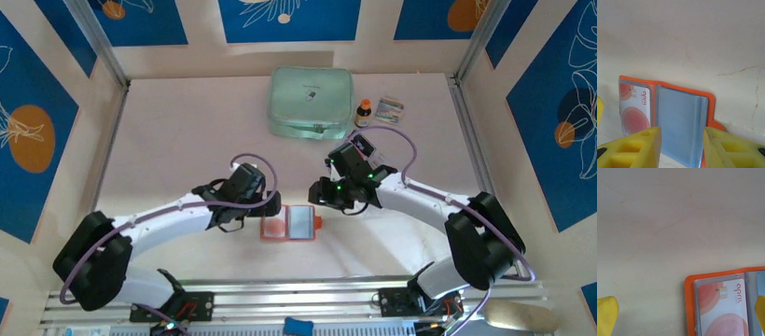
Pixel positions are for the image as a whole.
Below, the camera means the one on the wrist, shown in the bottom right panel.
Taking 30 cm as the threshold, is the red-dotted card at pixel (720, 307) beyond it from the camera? no
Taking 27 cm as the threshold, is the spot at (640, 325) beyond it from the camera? no
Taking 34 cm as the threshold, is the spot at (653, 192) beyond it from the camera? no
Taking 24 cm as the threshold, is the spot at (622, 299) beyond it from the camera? no
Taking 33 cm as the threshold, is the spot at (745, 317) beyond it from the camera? no
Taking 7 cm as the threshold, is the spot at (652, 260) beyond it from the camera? yes
